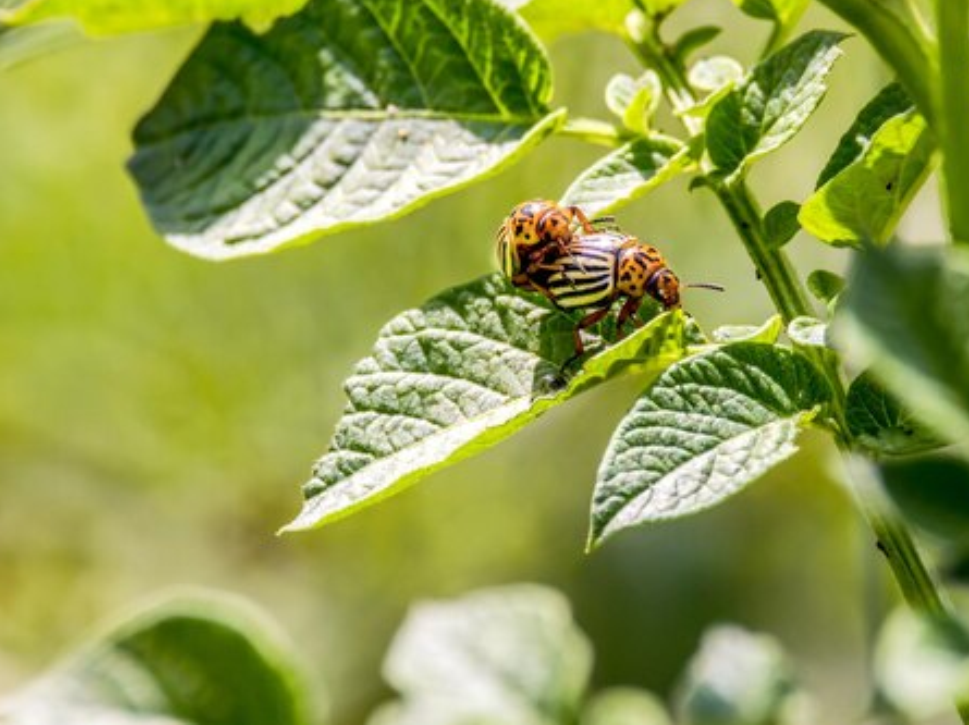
1. Is the gap between the camera and the mating beetle pair smaller than 9.8 cm? (Y/N)
N.
2. the camera and the point at (612, 501) less than 12 cm apart? (Y/N)
N.
3. camera to the point at (205, 227) distance pls
Roughly is fine.
Roughly 20 cm.
4. The point at (438, 371) is how far from the camera? Roughly is fine.
Roughly 19 cm.
5. If I'm looking through this camera, how far away is the point at (451, 44)? Roughly is fine.
Roughly 20 cm.
